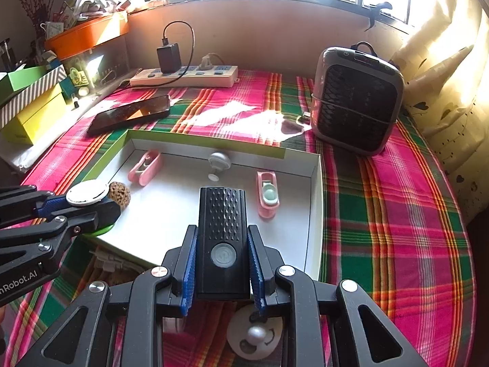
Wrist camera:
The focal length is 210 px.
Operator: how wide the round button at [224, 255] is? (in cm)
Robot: ~1.3 centimetres
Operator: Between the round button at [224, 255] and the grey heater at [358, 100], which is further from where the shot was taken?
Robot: the grey heater
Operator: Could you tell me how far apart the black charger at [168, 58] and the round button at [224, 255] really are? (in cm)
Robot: ~43.9 centimetres
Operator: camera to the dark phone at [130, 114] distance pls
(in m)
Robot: ~0.333 metres
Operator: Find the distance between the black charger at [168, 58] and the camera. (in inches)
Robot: ~15.6 inches
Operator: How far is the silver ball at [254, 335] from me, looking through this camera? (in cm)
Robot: ~10.7 centimetres
